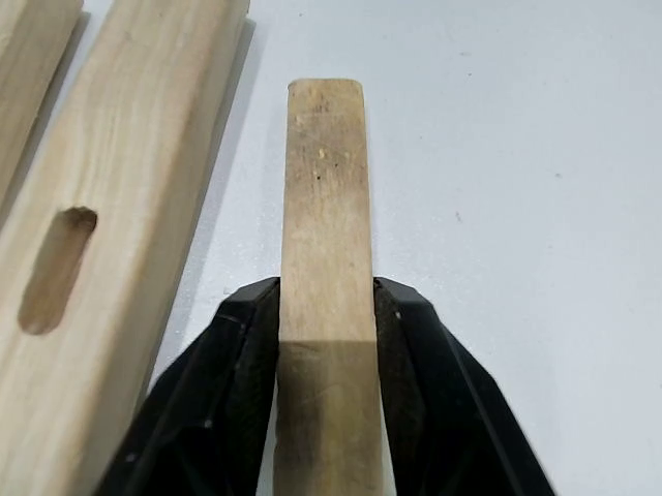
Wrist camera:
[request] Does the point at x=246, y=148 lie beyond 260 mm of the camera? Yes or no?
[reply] no
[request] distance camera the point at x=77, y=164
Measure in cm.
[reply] Close to 9.0 cm.
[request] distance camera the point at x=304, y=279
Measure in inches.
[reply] Maybe 3.7 in.
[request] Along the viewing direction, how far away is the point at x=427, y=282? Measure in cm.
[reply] Looks like 11.2 cm.
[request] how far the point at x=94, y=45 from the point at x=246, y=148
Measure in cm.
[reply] About 5.7 cm apart.
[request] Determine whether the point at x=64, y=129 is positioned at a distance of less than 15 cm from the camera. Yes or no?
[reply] yes
